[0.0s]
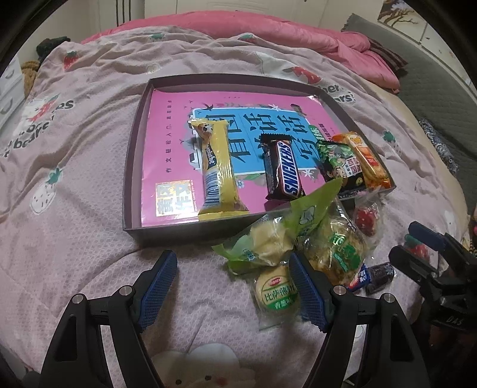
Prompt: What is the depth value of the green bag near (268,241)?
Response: Roughly 117 mm.

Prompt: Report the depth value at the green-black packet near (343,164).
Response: Roughly 174 mm.

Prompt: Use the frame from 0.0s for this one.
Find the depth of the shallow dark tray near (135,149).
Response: Roughly 150 mm.

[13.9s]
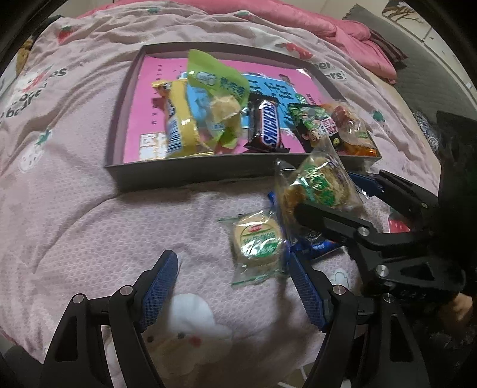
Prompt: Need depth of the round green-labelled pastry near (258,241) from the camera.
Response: Roughly 121 mm.

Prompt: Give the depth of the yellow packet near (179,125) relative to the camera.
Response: Roughly 126 mm.

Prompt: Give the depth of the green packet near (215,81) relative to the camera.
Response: Roughly 132 mm.

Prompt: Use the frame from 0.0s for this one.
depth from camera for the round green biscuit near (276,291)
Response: Roughly 117 mm.

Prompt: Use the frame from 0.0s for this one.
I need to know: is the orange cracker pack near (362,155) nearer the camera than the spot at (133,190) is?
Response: No.

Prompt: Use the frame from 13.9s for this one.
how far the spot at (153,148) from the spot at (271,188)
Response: Roughly 110 mm.

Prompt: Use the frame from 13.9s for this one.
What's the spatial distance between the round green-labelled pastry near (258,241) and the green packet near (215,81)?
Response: Roughly 135 mm.

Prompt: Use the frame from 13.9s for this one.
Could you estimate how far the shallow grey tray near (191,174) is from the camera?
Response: Roughly 130 mm.

